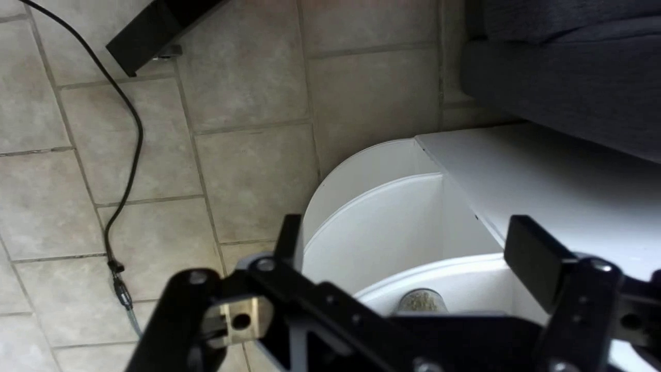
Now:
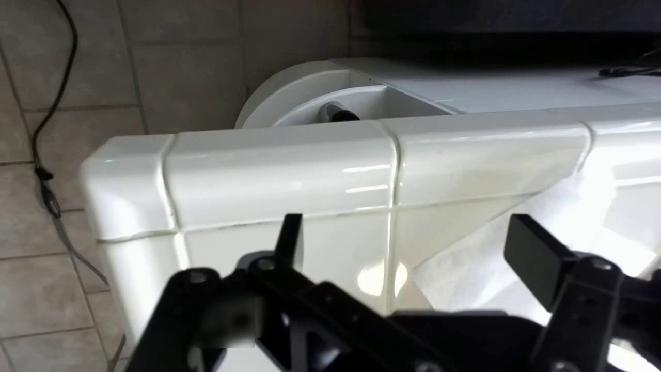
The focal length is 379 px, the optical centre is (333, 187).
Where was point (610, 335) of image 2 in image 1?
on the gripper
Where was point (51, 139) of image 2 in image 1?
[121, 232]
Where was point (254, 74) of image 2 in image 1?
[325, 155]
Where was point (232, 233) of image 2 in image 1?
out of view
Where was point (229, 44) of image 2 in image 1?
[296, 125]
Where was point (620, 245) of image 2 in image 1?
out of view
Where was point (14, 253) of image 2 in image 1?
[93, 341]
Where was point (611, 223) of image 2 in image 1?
out of view
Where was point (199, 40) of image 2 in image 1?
[264, 123]
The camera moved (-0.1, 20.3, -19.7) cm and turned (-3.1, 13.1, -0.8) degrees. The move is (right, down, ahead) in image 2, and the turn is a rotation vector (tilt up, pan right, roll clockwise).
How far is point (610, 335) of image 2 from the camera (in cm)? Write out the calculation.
Same point in image 1: it moves with the camera, so can't triangulate
Depth ≈ 8.2 cm
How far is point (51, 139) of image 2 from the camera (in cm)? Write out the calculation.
Same point in image 1: (121, 232)
Lens distortion: small
Without the rotation = (121, 232) rotated by (3.1, -13.1, 0.8) degrees = (-11, 213)
Parallax in y = 213 - 139 = 74 px
Pixels from centre = 213 - 187 = 26 px
Depth = (focal length · move down - pixels from centre · move ahead) / parallax = (379 · 20.3 - 26 · (-19.7)) / 74 = (7693.7 - (-512.2)) / 74 = 8205.9 / 74 = 110.9 cm
